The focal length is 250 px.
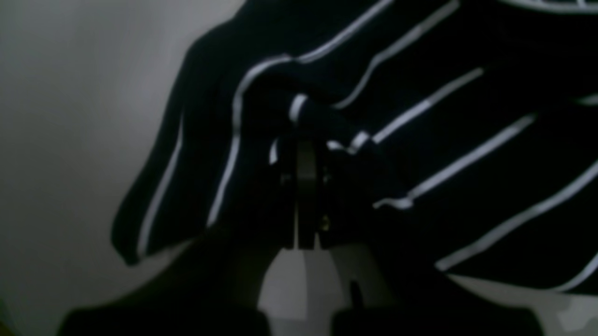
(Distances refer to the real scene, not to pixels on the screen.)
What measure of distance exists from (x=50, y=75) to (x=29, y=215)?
0.097m

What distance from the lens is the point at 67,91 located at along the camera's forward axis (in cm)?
14.8

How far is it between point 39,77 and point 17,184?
0.077 meters

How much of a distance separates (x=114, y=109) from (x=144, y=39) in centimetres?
4.2

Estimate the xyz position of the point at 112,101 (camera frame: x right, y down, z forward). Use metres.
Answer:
(-0.107, -0.039, 0.140)

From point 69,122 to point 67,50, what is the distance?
0.042 m

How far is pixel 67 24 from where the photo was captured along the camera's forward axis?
143mm

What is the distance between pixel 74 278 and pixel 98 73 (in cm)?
13.4

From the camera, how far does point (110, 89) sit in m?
0.139

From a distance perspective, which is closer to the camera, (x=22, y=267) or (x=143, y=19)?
(x=143, y=19)

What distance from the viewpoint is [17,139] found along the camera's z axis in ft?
0.546

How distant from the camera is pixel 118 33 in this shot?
0.133 meters

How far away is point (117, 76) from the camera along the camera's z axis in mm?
137

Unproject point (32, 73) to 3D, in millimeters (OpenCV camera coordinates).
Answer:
(-171, -62, 156)

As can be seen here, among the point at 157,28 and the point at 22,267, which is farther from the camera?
the point at 22,267

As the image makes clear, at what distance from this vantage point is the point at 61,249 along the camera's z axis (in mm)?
166

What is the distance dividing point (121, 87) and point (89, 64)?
0.025 m

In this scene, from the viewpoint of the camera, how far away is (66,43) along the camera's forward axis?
0.474 feet

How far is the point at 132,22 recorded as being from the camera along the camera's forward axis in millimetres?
130

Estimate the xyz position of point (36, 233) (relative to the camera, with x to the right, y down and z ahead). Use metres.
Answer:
(-0.183, 0.043, 0.170)
